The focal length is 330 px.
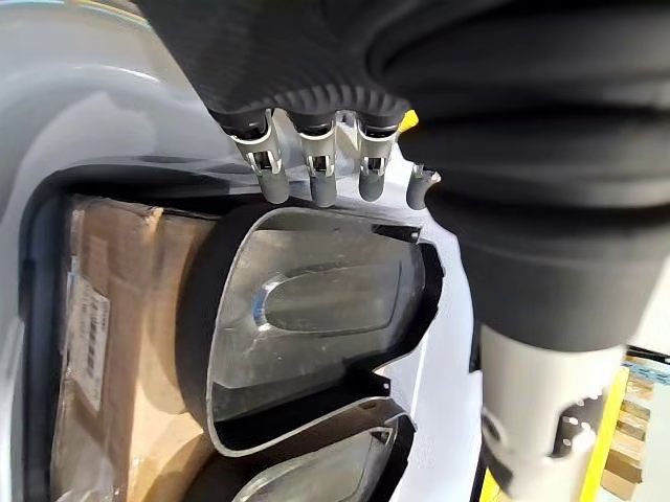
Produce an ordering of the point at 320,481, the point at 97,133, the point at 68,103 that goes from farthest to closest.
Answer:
the point at 320,481 → the point at 97,133 → the point at 68,103

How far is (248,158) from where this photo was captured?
0.15 m

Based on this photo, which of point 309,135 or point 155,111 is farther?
point 155,111

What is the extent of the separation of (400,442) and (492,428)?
450 mm

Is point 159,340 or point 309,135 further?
point 159,340

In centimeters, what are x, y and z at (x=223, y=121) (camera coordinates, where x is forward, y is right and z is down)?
(10.8, -3.9, -4.9)

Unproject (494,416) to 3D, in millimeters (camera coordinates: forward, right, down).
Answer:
(67, 31, 30)

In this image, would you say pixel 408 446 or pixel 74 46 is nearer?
pixel 74 46

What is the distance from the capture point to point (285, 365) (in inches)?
10.83

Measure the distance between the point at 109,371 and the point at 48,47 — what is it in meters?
0.18

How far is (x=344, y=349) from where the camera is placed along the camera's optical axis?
33.6 centimetres

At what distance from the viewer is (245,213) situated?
0.631 feet

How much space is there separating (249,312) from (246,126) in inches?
6.01

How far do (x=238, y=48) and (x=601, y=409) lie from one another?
0.323ft

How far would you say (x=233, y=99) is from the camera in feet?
0.29

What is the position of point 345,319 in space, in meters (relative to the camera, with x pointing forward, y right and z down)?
(0.336, 0.004, 0.051)

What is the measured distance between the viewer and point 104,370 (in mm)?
213

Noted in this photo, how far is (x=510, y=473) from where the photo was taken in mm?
68

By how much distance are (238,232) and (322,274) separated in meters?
0.13

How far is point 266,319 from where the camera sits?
0.839ft

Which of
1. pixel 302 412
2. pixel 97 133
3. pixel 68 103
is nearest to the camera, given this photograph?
pixel 68 103

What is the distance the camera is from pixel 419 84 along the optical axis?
0.184ft

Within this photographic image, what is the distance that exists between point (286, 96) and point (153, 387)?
19.3cm
